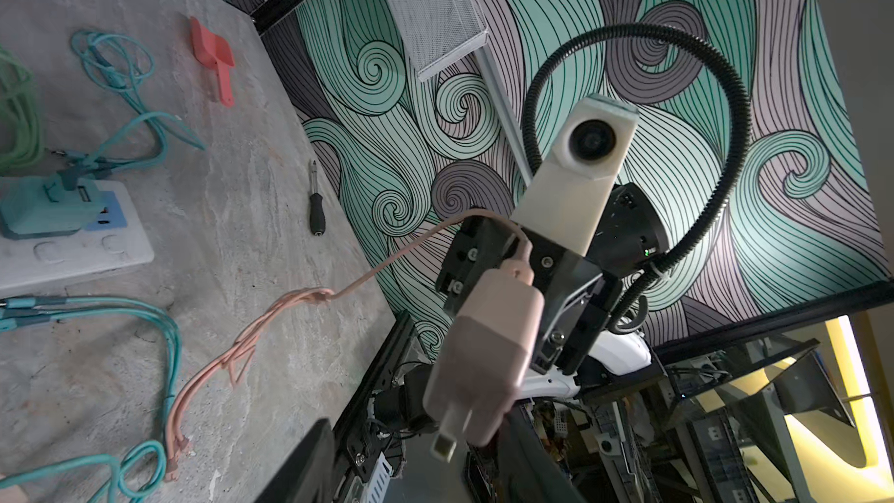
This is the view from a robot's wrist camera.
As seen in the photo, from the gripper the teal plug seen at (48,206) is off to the left.
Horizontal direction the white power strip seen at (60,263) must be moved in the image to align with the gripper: right.
